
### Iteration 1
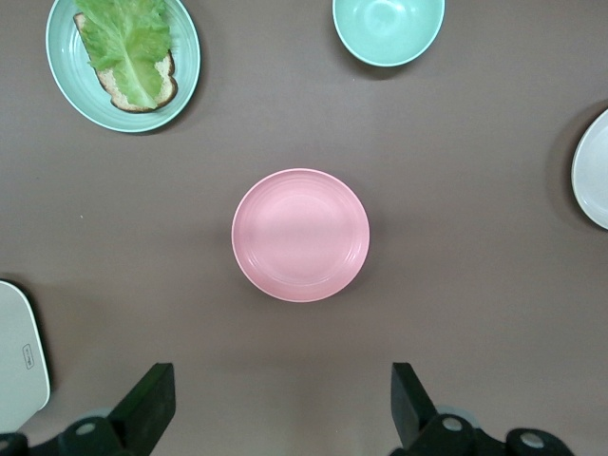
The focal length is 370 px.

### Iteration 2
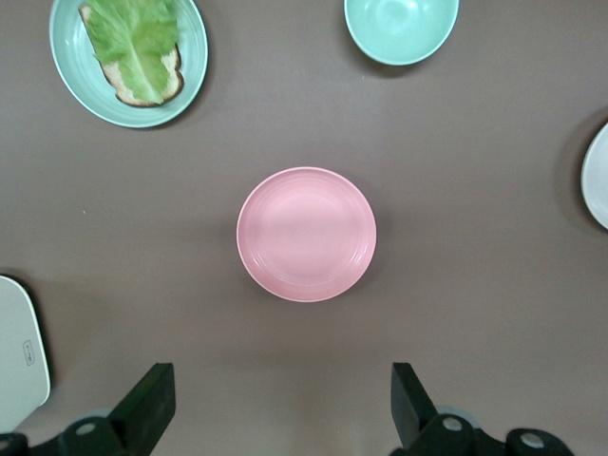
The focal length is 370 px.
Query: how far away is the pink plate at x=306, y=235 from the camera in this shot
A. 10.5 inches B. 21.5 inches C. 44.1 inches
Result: B
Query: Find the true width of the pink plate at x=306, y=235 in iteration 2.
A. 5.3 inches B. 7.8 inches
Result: B
